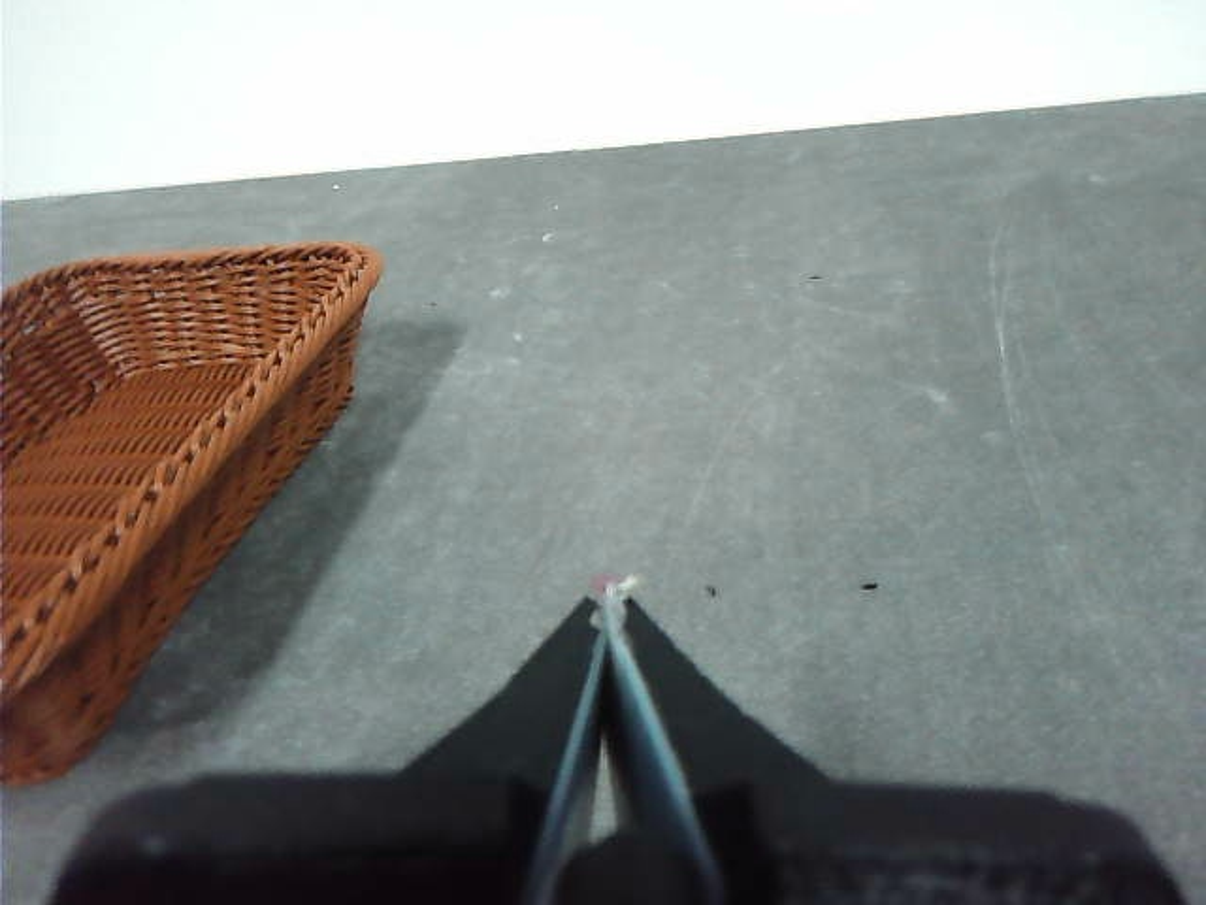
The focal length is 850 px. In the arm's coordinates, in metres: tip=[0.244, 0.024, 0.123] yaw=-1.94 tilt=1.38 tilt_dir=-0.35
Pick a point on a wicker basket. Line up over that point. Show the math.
Wicker basket: at (174, 381)
Going straight down, the gripper lands: below the picture
Error right in the picture ≈ -0.236 m
Error up in the picture ≈ 0.292 m
Picture right, in the arm's axes = (cos(yaw), sin(yaw)) = (cos(-1.94), sin(-1.94)) = (-0.361, -0.933)
Picture up, in the arm's axes = (-sin(yaw), cos(yaw)) = (0.933, -0.361)
Move = error right × picture right + error up × picture up = -0.236 × (-0.361, -0.933) + 0.292 × (0.933, -0.361) = (0.358, 0.115) m
New position = tip + move = (0.244, 0.024) + (0.358, 0.115) = (0.602, 0.139) m
Length of the move = √(0.358² + 0.115²) = 0.376 m
Lined up before moving (within 0.02 m)? 0.376 ≥ 0.02, so no
